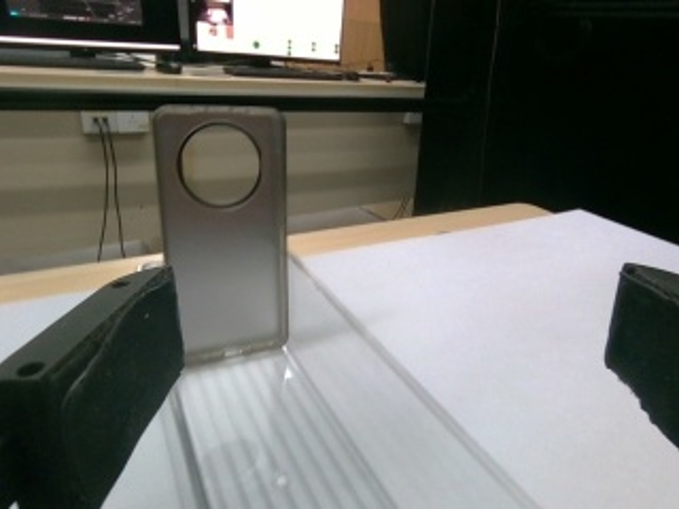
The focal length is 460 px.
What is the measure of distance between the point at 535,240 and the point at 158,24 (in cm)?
150.2

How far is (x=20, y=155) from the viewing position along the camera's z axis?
4.010ft

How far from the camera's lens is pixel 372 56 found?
2.231 m

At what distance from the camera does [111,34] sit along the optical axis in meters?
1.496

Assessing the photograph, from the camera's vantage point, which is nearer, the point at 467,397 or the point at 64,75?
the point at 467,397

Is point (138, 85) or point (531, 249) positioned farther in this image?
point (138, 85)

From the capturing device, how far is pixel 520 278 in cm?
47.8

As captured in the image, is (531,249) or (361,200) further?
(361,200)

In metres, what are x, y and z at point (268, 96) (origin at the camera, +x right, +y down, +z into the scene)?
(-0.177, -0.395, 1.154)

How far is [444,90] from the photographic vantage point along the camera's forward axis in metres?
1.461

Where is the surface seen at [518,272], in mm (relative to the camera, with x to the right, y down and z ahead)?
(192, 19, 489)

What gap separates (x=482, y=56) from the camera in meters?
1.451

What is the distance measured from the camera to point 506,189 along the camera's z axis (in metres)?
1.663

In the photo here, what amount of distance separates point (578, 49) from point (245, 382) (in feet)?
4.893

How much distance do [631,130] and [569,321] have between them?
111.1 centimetres

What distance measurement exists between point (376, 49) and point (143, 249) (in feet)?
4.838

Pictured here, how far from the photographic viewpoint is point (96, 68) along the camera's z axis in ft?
4.599
